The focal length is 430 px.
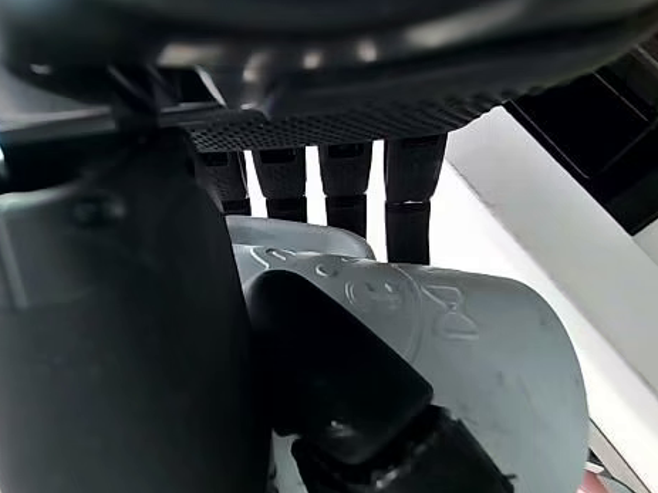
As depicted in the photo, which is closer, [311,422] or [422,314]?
[311,422]

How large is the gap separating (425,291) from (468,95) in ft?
0.148

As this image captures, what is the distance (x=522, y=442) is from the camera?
9.0cm

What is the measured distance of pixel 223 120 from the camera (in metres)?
0.076

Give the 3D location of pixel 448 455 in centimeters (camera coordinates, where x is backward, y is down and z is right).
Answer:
(-5.4, 2.6, 1.5)

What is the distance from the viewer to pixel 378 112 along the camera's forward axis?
8.2 cm

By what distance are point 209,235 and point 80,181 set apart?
1.8cm

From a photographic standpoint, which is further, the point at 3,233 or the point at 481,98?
the point at 481,98

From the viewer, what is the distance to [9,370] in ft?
0.153

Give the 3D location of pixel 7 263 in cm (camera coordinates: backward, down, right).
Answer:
(-4.4, 0.2, -3.5)

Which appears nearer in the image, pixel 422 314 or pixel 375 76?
pixel 375 76

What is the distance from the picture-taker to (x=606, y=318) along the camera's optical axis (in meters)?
0.193

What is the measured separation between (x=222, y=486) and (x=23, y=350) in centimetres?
3.2

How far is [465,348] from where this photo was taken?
92 millimetres

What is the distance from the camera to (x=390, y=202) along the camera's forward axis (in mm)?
149

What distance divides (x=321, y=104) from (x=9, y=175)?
4.3 cm

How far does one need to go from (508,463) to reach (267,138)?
0.083 meters

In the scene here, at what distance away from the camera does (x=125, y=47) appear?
0.052m

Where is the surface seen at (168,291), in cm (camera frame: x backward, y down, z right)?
(-5.4, 0.6, -2.1)

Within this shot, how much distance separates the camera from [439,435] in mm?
55
